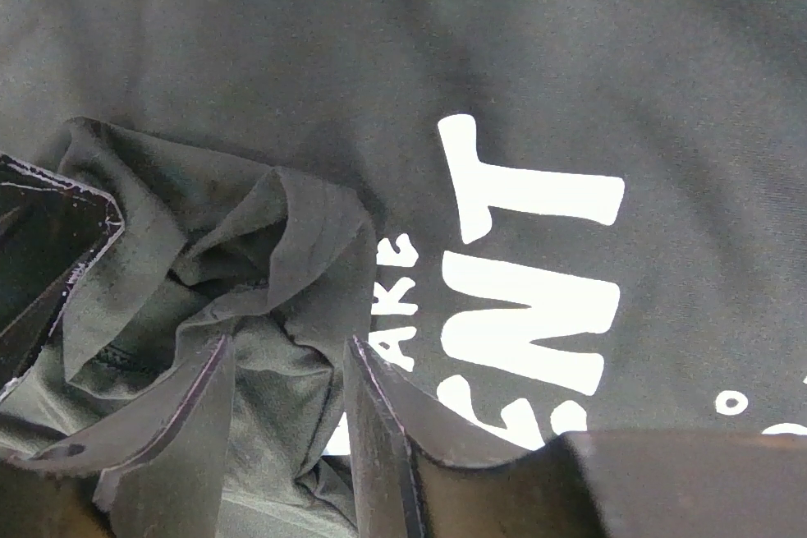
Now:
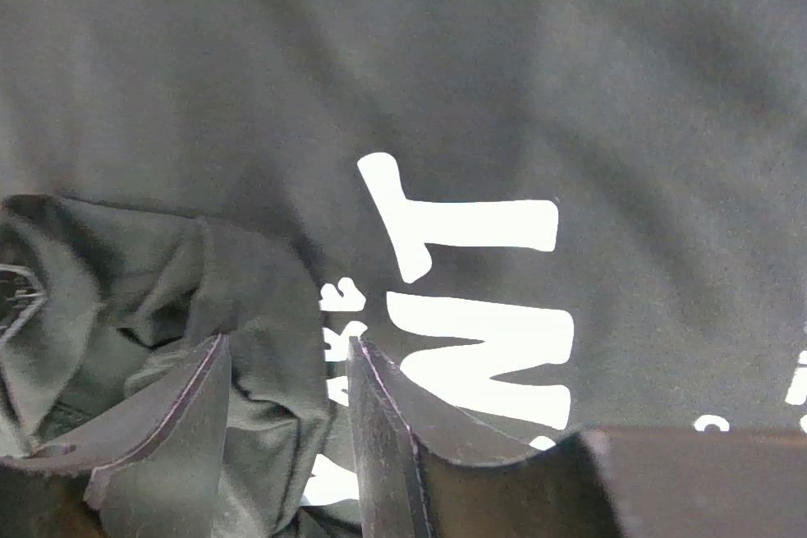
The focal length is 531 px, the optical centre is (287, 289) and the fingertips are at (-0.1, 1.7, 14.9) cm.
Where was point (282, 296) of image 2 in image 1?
[340, 245]
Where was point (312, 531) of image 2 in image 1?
[330, 478]
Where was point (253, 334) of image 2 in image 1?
[306, 284]
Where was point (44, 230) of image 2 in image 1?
[116, 158]
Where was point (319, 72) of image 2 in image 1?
[414, 27]
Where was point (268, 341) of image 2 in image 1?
[320, 291]
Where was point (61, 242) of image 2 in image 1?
[132, 173]
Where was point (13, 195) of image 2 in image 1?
[79, 117]
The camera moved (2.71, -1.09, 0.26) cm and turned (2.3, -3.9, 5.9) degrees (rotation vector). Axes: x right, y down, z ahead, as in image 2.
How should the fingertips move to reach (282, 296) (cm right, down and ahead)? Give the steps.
Same point in image 1: (340, 245)
Lens distortion: small
Corrected for the turn = (340, 245) rotated by (-2.3, 3.9, -5.9) degrees = (373, 259)
Disparity in x = 373 − 282 = 91 px
Pixels from centre = 373 − 287 = 86 px
Depth = (focal length × move right − pixels from centre × move ahead) ÷ disparity = (531 × 2.71 − 86 × 0.26) ÷ 91 = (1439.01 − 22.36) ÷ 91 = 1416.65 ÷ 91 = 15.6 cm
Right of the camera = (x − centre x) × depth ÷ focal length = (282 − 287) × 15.6 ÷ 531 = -0.1 cm
Down from the camera = (y − centre y) × depth ÷ focal length = (296 − 289) × 15.6 ÷ 531 = 0.2 cm
Offset = (right, down, depth) − fingertips = (-0.1, 0.2, 15.6) − (-0.1, 1.7, 14.9) = (0.0, -1.5, 0.7) cm
Between the fingers? no
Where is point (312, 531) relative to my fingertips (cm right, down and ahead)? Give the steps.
Same point in image 1: (330, 478)
Lens distortion: small
Corrected for the turn = (330, 478) rotated by (-2.3, 3.9, -5.9) degrees = (388, 497)
Disparity in x = 388 − 312 = 76 px
Pixels from centre = 388 − 287 = 101 px
Depth = (focal length × move right − pixels from centre × move ahead) ÷ disparity = (531 × 2.71 − 101 × 0.26) ÷ 76 = (1439.01 − 26.26) ÷ 76 = 1412.75 ÷ 76 = 18.6 cm
Right of the camera = (x − centre x) × depth ÷ focal length = (312 − 287) × 18.6 ÷ 531 = 0.9 cm
Down from the camera = (y − centre y) × depth ÷ focal length = (531 − 289) × 18.6 ÷ 531 = 8.5 cm
Offset = (right, down, depth) − fingertips = (0.9, 8.5, 18.6) − (-0.1, 1.7, 14.9) = (1.0, 6.8, 3.7) cm
Between the fingers? no
